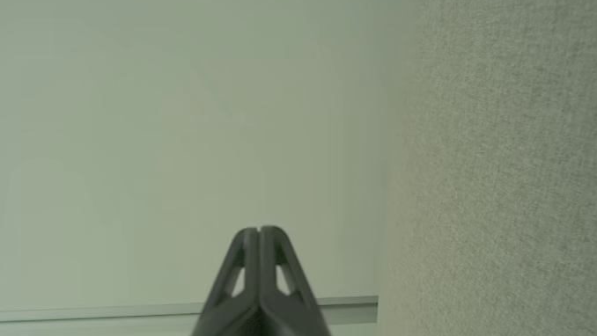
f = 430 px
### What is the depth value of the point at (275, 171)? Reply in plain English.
63.4 centimeters from the camera.

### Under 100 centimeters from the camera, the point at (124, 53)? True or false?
true

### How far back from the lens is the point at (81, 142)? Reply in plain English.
It's roughly 57.8 centimeters from the lens.

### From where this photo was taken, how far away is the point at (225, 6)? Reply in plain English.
The camera is 55.9 centimeters from the point at (225, 6).

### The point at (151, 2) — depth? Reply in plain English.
Somewhere near 54.2 centimeters.

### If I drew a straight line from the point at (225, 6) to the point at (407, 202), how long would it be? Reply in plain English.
Looks like 36.0 centimeters.

